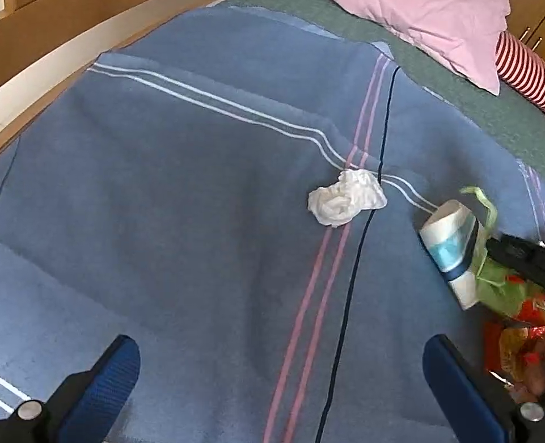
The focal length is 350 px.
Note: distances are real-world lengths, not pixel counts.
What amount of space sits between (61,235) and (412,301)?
0.281 meters

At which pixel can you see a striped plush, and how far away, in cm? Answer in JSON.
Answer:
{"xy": [544, 89], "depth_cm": 75.9}

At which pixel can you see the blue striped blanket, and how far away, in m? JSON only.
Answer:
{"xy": [158, 228], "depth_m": 0.243}

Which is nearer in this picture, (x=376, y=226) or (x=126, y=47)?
(x=376, y=226)

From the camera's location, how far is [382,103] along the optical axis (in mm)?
440

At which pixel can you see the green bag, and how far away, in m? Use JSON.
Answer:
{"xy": [501, 282], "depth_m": 0.254}

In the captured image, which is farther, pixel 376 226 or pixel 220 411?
pixel 376 226

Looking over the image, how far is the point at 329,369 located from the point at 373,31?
66.5 centimetres

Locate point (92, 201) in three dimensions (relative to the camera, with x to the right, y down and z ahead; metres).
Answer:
(-0.136, -0.017, 0.239)

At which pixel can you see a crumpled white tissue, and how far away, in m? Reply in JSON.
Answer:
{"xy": [346, 198], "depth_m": 0.269}

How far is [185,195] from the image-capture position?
265mm

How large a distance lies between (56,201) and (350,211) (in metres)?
0.232

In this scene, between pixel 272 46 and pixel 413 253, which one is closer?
pixel 413 253

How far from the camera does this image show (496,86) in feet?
2.223

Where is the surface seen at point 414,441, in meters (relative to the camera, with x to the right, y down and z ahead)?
(0.104, 0.160, 0.203)

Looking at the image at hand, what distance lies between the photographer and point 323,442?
19.0 cm

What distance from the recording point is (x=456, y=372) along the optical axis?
8.1cm

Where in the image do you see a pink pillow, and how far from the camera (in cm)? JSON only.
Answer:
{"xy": [419, 4], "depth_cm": 61.2}

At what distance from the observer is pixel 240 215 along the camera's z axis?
0.885 ft

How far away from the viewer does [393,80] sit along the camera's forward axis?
0.492 m

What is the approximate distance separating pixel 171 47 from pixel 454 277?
1.324 feet

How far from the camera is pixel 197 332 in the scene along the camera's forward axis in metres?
0.210
